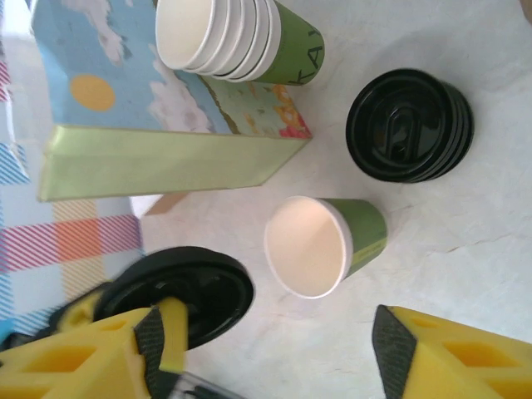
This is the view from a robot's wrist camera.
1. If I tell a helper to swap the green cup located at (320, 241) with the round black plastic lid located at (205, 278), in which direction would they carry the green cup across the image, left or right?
left
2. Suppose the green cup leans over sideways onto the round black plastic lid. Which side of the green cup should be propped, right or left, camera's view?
left
